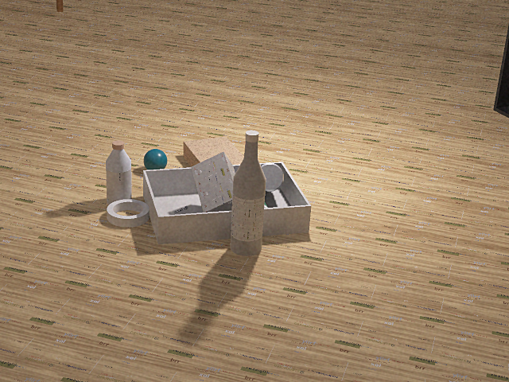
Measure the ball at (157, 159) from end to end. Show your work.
Real span: about 6.3 cm
Edge pixels: (143, 159), (166, 159)
Span in pixels = 166 - 143 = 23 px
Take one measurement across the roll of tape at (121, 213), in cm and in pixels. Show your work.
Real span: about 10.2 cm
Edge pixels: (107, 213), (149, 213)
Span in pixels = 149 - 107 = 42 px
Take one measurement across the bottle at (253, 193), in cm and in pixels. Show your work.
Real span: about 7.2 cm
Edge pixels: (233, 192), (264, 194)
Span in pixels = sqrt((264 - 233)^2 + (194 - 192)^2) = 31 px
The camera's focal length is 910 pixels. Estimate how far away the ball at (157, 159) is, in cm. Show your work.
Distance = focal length * real span / span in pixels = 910 * 6.3 / 23 = 249.3 cm
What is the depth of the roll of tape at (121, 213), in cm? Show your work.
Distance = focal length * real span / span in pixels = 910 * 10.2 / 42 = 221.0 cm
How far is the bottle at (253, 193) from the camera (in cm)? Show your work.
Distance = focal length * real span / span in pixels = 910 * 7.2 / 31 = 211.4 cm
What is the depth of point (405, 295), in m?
2.034
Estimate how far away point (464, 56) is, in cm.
364.3
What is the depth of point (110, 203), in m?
2.339
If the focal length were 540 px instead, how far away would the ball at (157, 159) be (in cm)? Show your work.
Distance = focal length * real span / span in pixels = 540 * 6.3 / 23 = 147.9 cm
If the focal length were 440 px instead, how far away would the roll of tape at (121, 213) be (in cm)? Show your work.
Distance = focal length * real span / span in pixels = 440 * 10.2 / 42 = 106.9 cm
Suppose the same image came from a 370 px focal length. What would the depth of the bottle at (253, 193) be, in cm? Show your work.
Distance = focal length * real span / span in pixels = 370 * 7.2 / 31 = 85.9 cm
